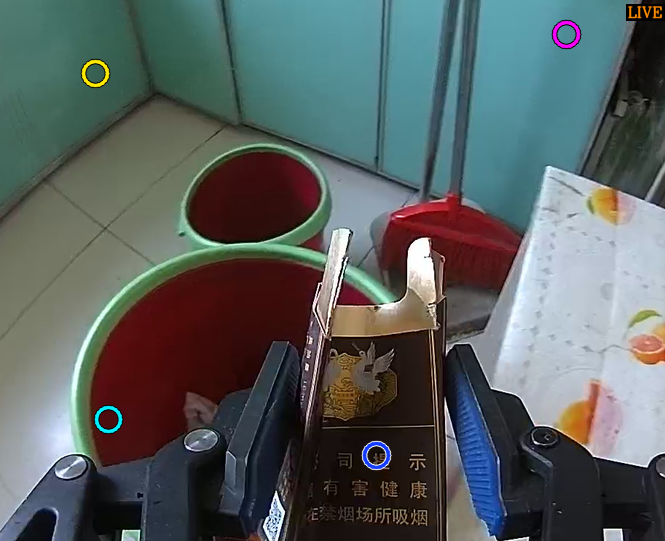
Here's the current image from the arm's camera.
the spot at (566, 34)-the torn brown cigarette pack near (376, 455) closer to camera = the torn brown cigarette pack near (376, 455)
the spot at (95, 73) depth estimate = 1.107 m
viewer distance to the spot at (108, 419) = 0.282 m
